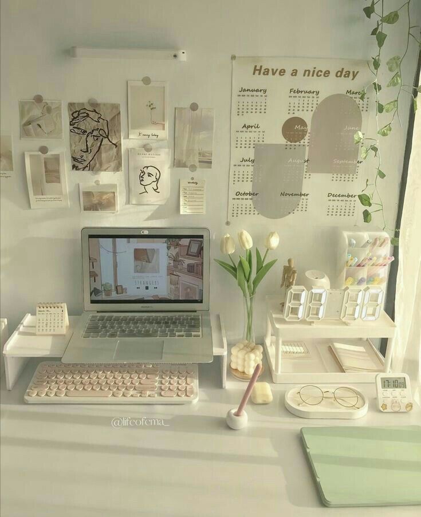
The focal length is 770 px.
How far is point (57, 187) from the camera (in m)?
1.799
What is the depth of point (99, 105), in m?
1.746
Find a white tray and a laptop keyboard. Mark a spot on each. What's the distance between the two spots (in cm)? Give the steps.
White tray: pixel (325, 405), depth ≈ 167.7 cm
Laptop keyboard: pixel (144, 326), depth ≈ 179.4 cm
Gap across the image ≈ 43.4 cm
Depth gap = 179.4 - 167.7 = 11.7 cm
Distance = sqrt(gap across the image^2 + depth gap^2) = sqrt(43.4^2 + 11.7^2) = 44.9 cm
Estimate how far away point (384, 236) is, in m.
1.806
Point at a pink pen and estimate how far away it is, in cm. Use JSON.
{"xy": [240, 413], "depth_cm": 162.1}
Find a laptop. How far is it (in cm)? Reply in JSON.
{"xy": [143, 297], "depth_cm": 182.9}
